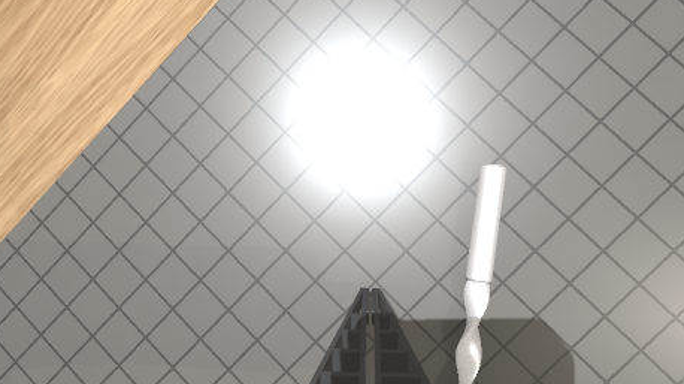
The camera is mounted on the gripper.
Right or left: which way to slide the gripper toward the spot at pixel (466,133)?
Hmm, right.
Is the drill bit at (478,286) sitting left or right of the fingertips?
I'm going with right.
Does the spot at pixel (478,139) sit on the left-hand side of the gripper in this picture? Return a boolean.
False
